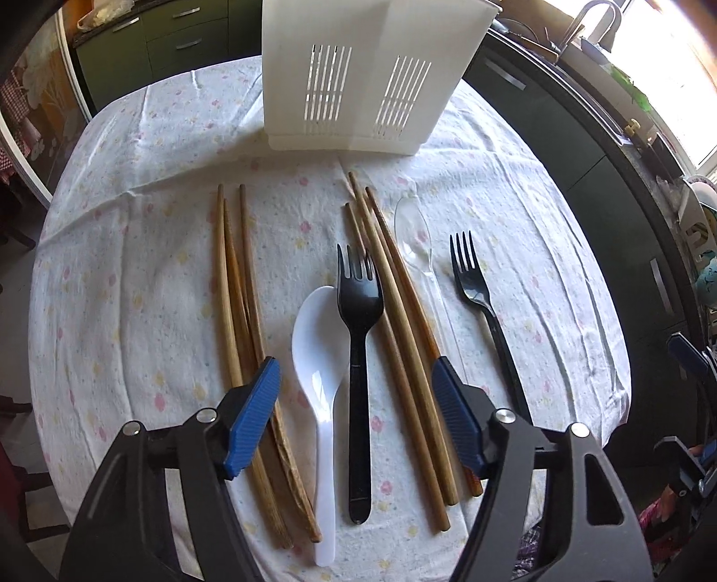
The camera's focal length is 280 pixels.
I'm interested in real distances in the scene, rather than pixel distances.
From the spot at (339, 134) to the spot at (306, 408) it is 19.4 centimetres.
From the spot at (280, 358) to the spot at (478, 192) it is 21.7 centimetres.
From the spot at (381, 511) to the spot at (280, 346) it is 11.6 centimetres.
The distance between the camera and the spot at (504, 116) comes out to 50.9 centimetres.
The distance from the camera to the spot at (478, 192) is 22.6 centimetres.
The estimated depth of the spot at (280, 358) from the camera is 14.5 centimetres.
The camera sees the spot at (306, 408) at a depth of 13.9 centimetres.
The z-distance from the camera to the spot at (280, 346) is 14.8 centimetres.
